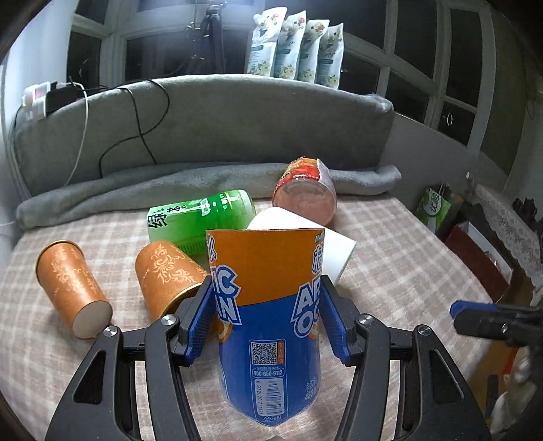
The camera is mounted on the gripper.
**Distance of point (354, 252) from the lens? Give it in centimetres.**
26.6 centimetres.

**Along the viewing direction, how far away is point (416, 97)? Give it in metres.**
1.123 metres.

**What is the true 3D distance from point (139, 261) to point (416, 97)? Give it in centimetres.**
194.6 centimetres.

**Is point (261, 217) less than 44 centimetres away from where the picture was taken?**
Yes.

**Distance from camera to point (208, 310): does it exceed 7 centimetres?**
Yes.

